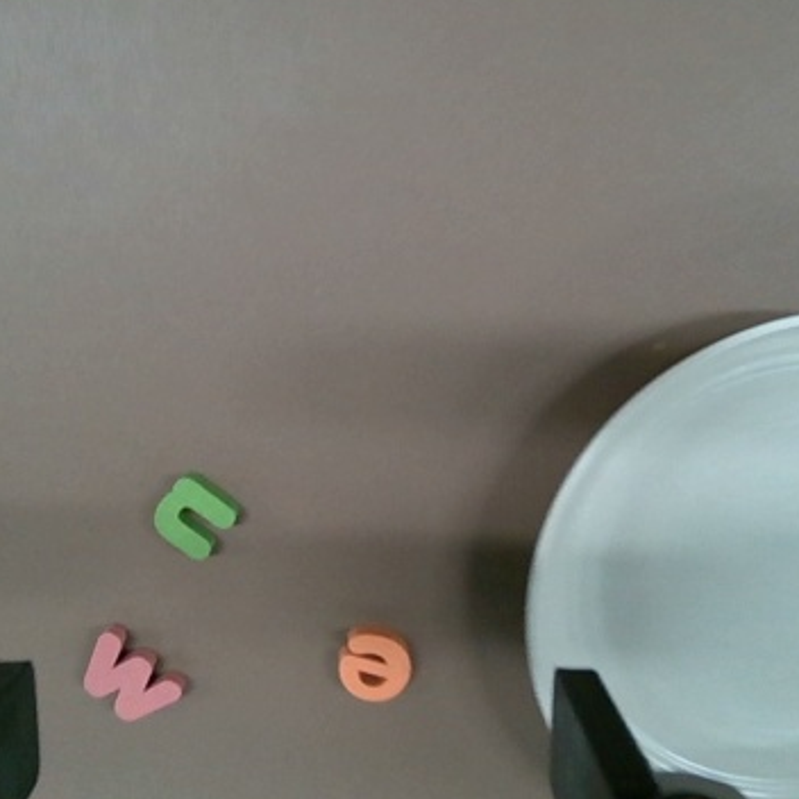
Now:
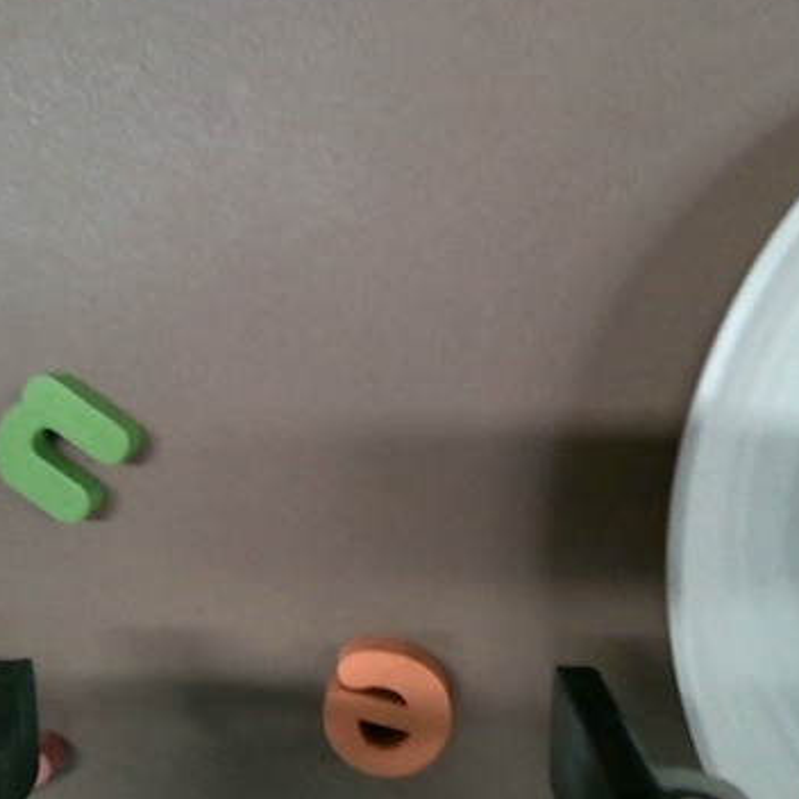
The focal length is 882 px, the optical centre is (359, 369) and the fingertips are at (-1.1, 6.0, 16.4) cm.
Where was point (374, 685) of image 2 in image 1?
[368, 652]
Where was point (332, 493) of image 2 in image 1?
[348, 545]
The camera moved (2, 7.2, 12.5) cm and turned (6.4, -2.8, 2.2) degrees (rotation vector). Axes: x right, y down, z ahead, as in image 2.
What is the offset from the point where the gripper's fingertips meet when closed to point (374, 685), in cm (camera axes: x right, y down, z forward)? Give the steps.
Match in image 1: (368, 652)
Lens distortion: small
Without the rotation = (368, 652) rotated by (-6.4, 2.8, -2.2) degrees = (426, 764)
Disparity in y = 764 - 685 = 79 px
Pixels from centre = 764 - 369 = 395 px
Depth = (focal length × move down - pixels from centre × move ahead) / disparity = (882 × 7.2 - 395 × 12.5) / 79 = (6350.4 - 4937.5) / 79 = 1412.9 / 79 = 17.9 cm
Right of the camera = (x - centre x) × depth / focal length = (374 - 359) × 17.9 / 882 = 0.3 cm
Down from the camera = (y - centre y) × depth / focal length = (685 - 369) × 17.9 / 882 = 6.4 cm
Offset = (right, down, depth) - fingertips = (0.3, 6.4, 17.9) - (-1.1, 6.0, 16.4) = (1.4, 0.4, 1.5) cm
Is that point where the fingertips would close? maybe
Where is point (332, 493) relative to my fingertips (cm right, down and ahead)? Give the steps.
Match in image 1: (348, 545)
Lens distortion: small
Without the rotation = (348, 545) rotated by (-6.4, 2.8, -2.2) degrees = (400, 650)
Disparity in y = 650 - 493 = 157 px
Pixels from centre = 650 - 369 = 281 px
Depth = (focal length × move down - pixels from centre × move ahead) / disparity = (882 × 7.2 - 281 × 12.5) / 157 = (6350.4 - 3512.5) / 157 = 2837.9 / 157 = 18.1 cm
Right of the camera = (x - centre x) × depth / focal length = (332 - 359) × 18.1 / 882 = -0.6 cm
Down from the camera = (y - centre y) × depth / focal length = (493 - 369) × 18.1 / 882 = 2.5 cm
Offset = (right, down, depth) - fingertips = (-0.6, 2.5, 18.1) - (-1.1, 6.0, 16.4) = (0.5, -3.5, 1.7) cm
Is that point where the fingertips would close? no
